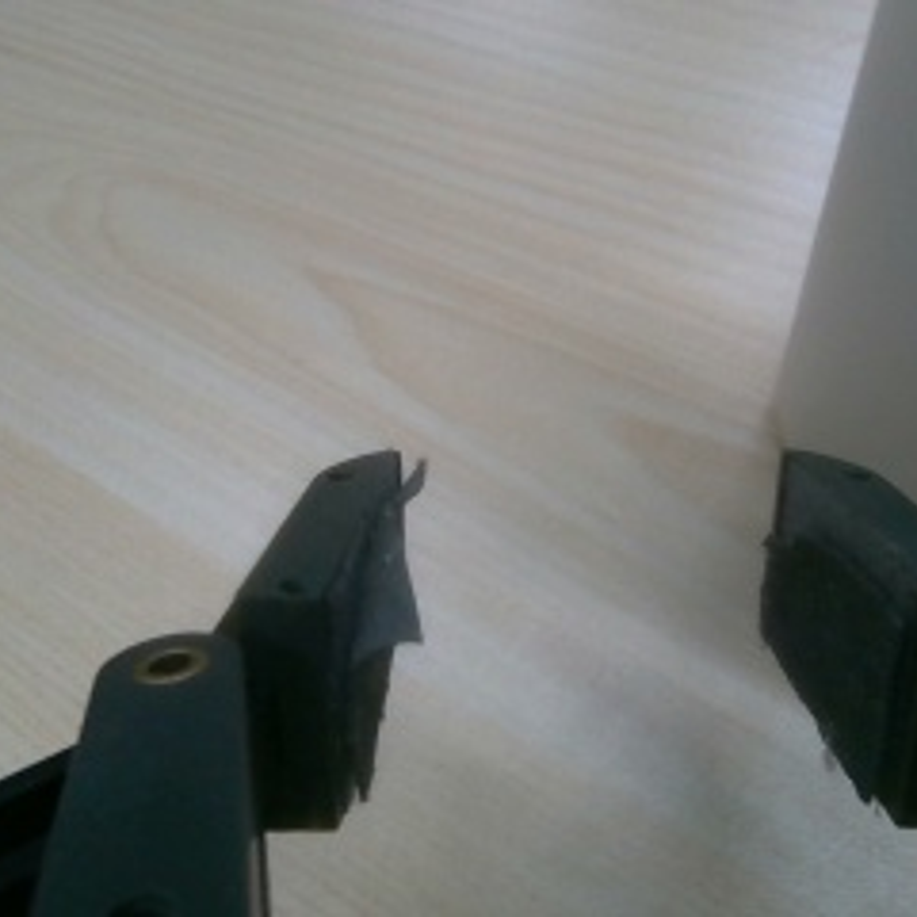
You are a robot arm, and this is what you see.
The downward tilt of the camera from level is 56°.
